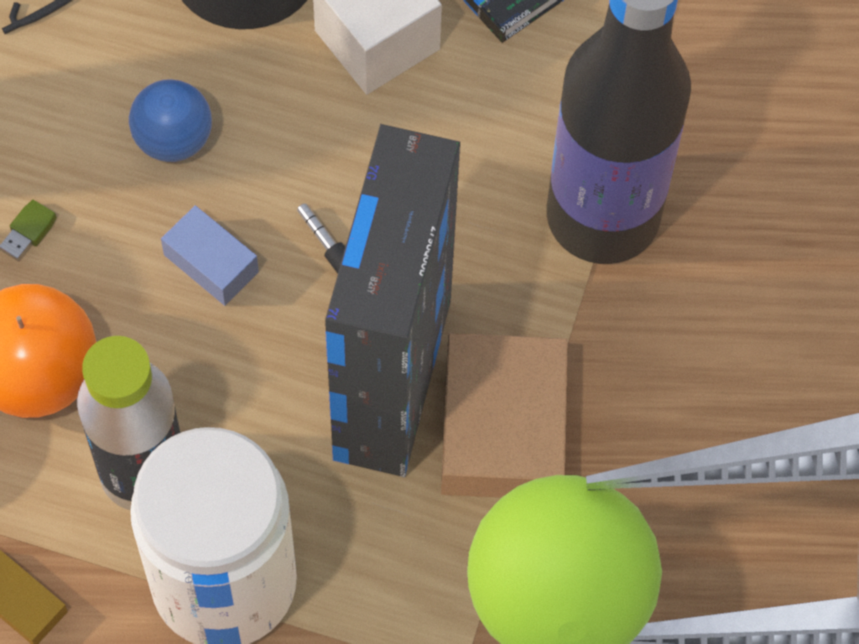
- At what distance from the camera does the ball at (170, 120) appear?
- The camera is 1.26 m from the ball at (170, 120).
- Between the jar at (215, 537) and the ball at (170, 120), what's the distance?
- The distance is about 0.27 m.
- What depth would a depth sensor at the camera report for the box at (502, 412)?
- It's roughly 1.21 m from the lens.
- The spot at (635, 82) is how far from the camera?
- The depth is 1.13 m.
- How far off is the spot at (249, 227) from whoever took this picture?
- Around 1.28 m.
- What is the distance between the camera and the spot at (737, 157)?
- About 1.31 m from the camera.
